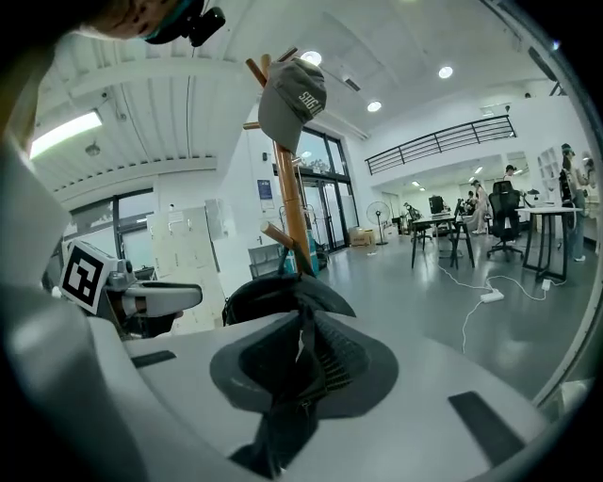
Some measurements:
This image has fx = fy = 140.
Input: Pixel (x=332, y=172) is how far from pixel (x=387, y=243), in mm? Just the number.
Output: 3097
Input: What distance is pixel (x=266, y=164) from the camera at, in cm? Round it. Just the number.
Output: 298
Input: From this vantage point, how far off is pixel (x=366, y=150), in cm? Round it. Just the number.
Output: 542
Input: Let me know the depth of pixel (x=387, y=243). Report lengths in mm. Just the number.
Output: 4325
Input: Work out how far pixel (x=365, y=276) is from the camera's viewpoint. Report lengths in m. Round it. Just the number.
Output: 2.20
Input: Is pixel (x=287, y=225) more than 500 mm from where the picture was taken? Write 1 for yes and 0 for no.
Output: 0
